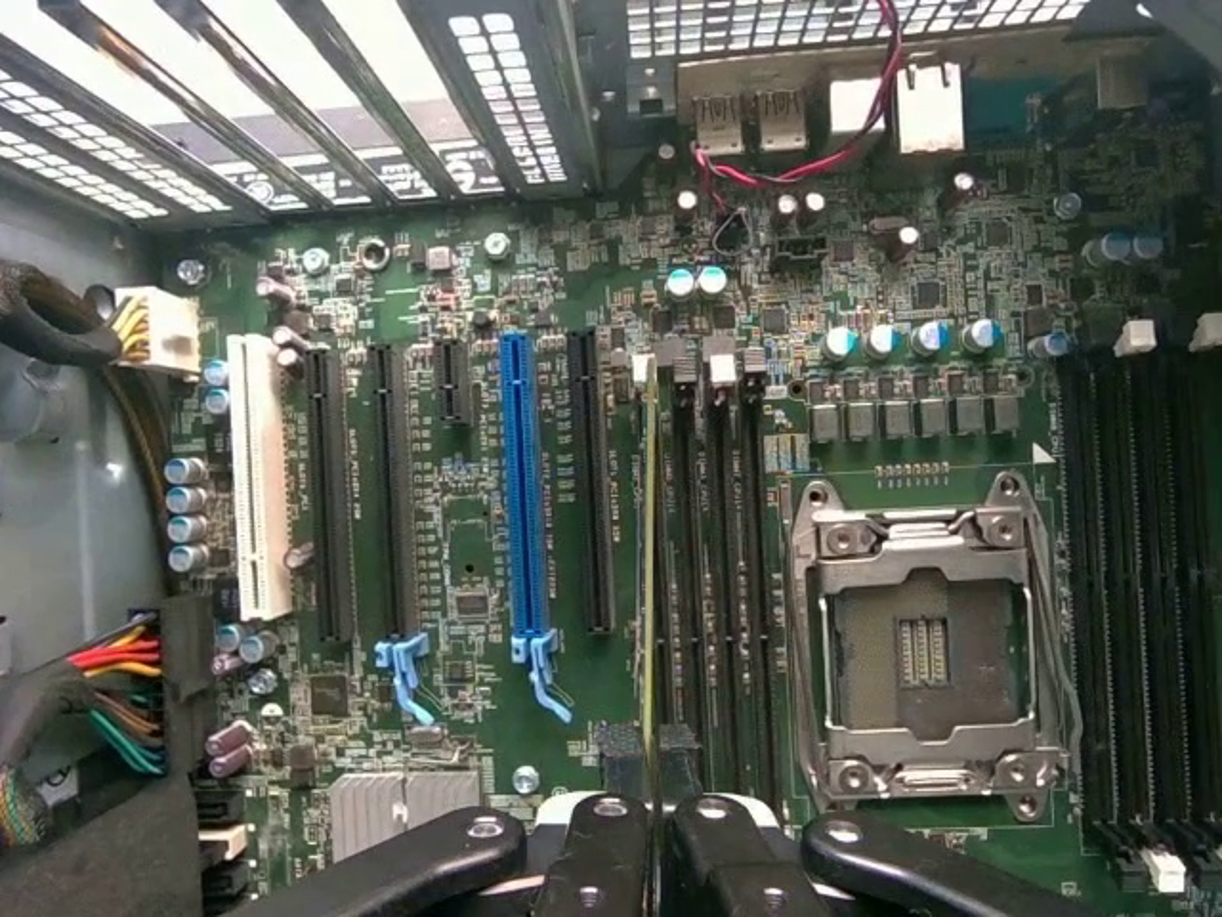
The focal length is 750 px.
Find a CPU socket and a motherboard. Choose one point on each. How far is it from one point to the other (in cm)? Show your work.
CPU socket: pixel (923, 621), depth ≈ 22.5 cm
Motherboard: pixel (587, 478), depth ≈ 23.0 cm
Offset across the image ≈ 11.0 cm
Depth offset = 23.0 - 22.5 = 0.5 cm
Distance = √(offset across the image² + depth offset²) = √(11.0² + 0.5²) = 11.0 cm
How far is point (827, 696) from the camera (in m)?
0.23
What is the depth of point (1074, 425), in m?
0.22
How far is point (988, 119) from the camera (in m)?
0.22
